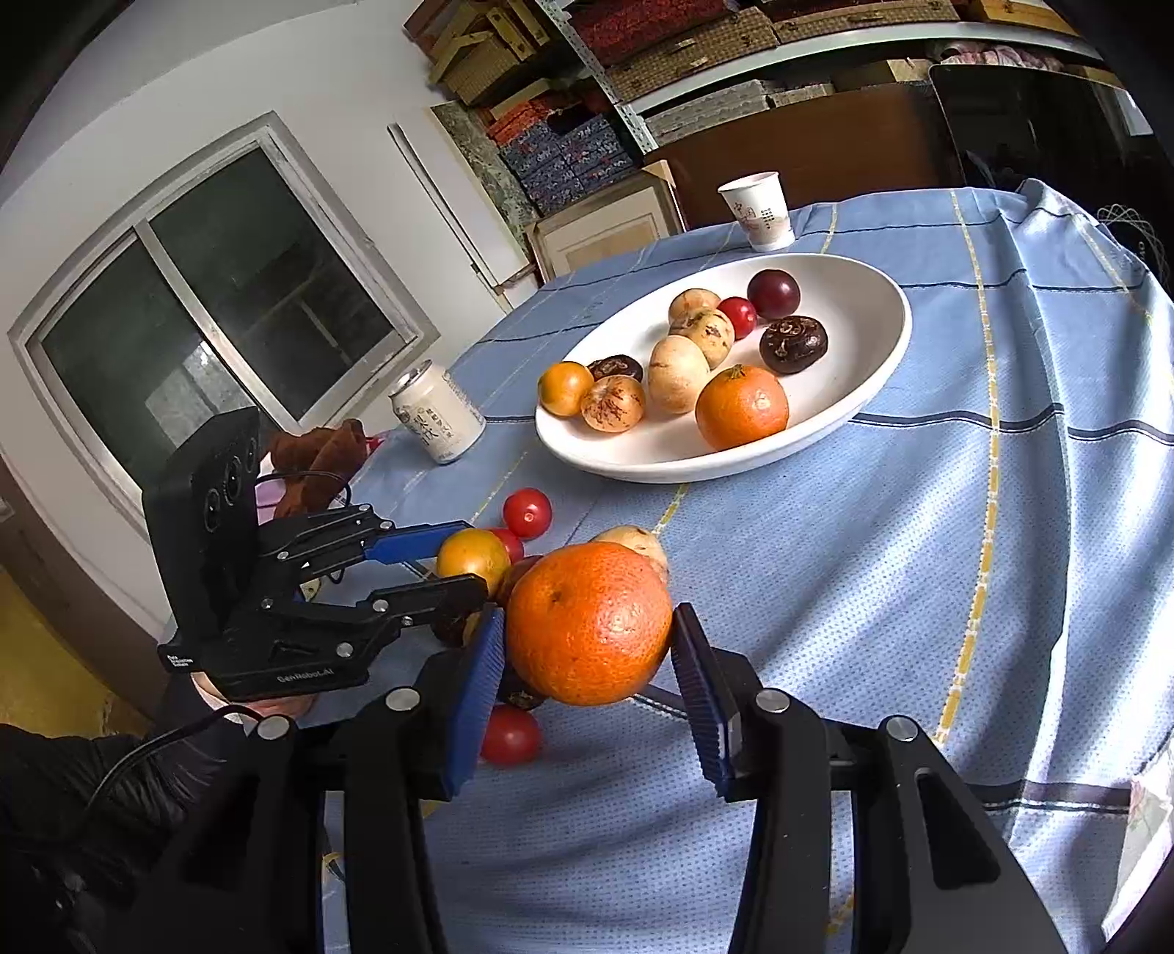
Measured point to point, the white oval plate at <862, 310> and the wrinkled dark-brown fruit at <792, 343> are 68 millimetres apart.
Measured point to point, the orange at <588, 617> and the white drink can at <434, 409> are 336 millimetres apart.
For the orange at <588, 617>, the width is 42 millimetres.
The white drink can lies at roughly 389 millimetres from the camera.
